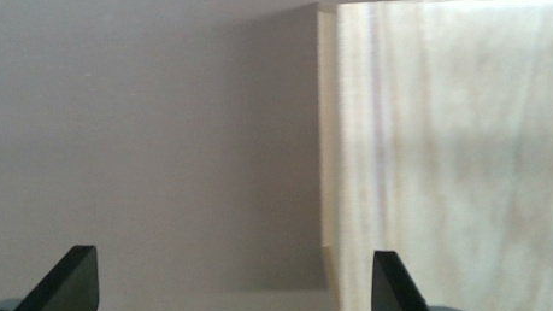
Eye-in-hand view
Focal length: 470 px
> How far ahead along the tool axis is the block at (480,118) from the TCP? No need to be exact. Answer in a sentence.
The fingertips would draw even with the block at (480,118) after a forward move of 24 centimetres.
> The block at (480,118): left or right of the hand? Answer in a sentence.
In the photo, the block at (480,118) is found to the right of the gripper.
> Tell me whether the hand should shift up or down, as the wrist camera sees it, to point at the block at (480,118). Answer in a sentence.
Pointing the TCP at the block at (480,118) means moving it in the image up.
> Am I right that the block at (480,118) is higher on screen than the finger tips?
Yes.
